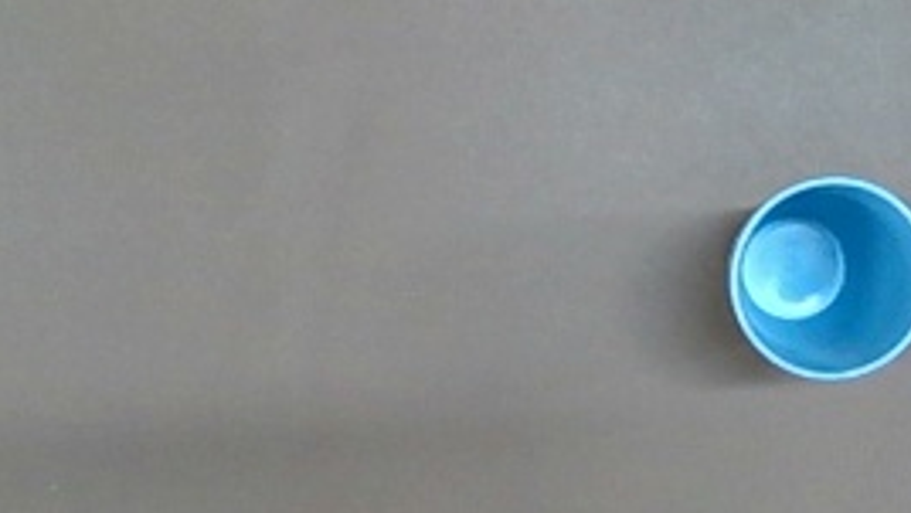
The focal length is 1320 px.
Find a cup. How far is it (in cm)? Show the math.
Position in the image: (834, 263)
Edge pixels: (831, 178), (831, 378)
Size in pixels = 378 - 178 = 200 px
Real size: about 8.8 cm
Depth = focal length * real size / size in pixels = 1320 * 8.8 / 200 = 58.1 cm
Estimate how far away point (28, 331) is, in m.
0.625
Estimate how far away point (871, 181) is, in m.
0.610
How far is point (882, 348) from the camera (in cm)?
57.3
